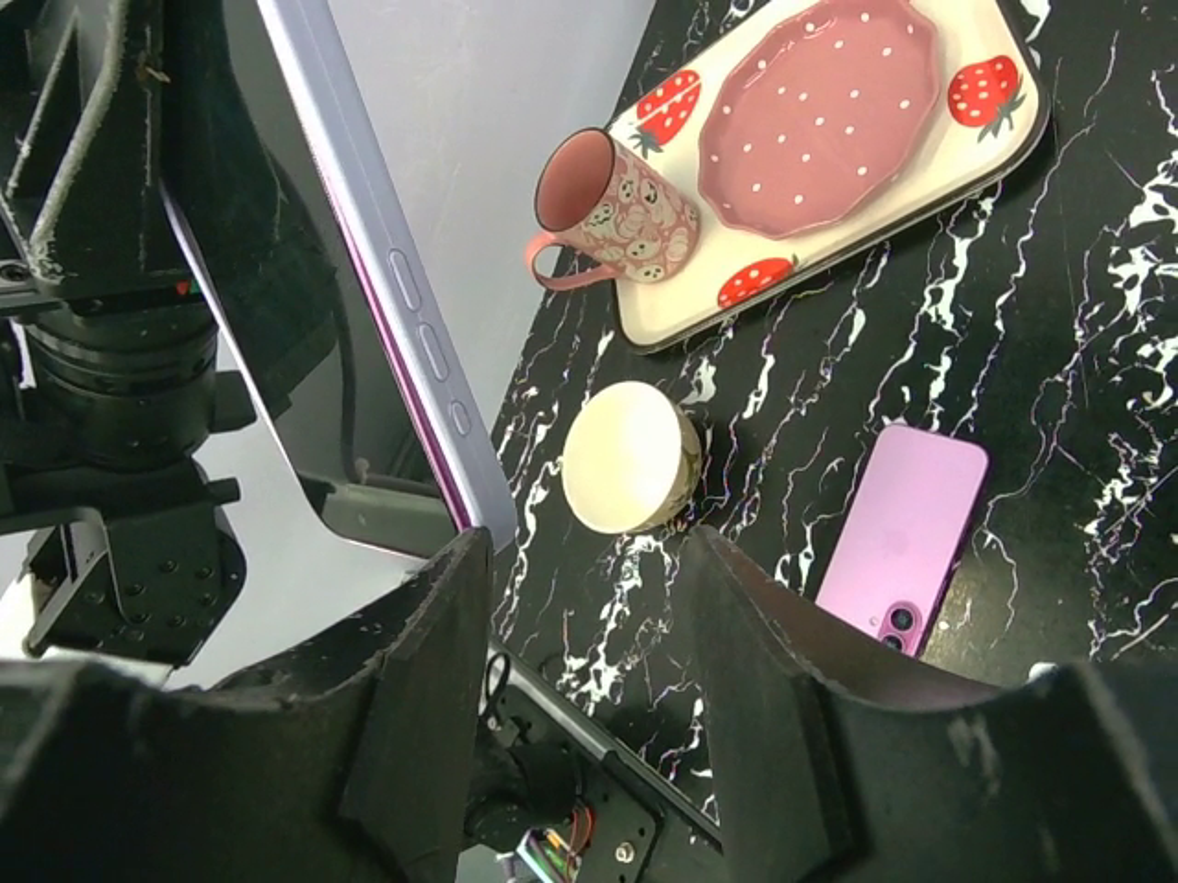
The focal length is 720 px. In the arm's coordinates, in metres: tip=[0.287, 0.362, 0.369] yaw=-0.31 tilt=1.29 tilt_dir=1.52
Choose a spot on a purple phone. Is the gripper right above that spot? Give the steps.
Purple phone: at (889, 569)
Spot straight below the gripper: (1024, 632)
Gap right in the image ≈ -0.068 m
Gap up in the image ≈ 0.042 m
Image right, in the arm's axes = (cos(yaw), sin(yaw)) = (cos(-0.31), sin(-0.31)) = (0.952, -0.305)
Image up, in the arm's axes = (-sin(yaw), cos(yaw)) = (0.305, 0.952)
Move = gap right × image right + gap up × image up = -0.068 × (0.952, -0.305) + 0.042 × (0.305, 0.952) = (-0.052, 0.061) m
Goal = tip + move = (0.287, 0.362) + (-0.052, 0.061) = (0.235, 0.423) m
Length of the move = √((-0.052)² + 0.061²) = 0.080 m
Lined up (within 0.02 m)? 0.080 ≥ 0.02, so no
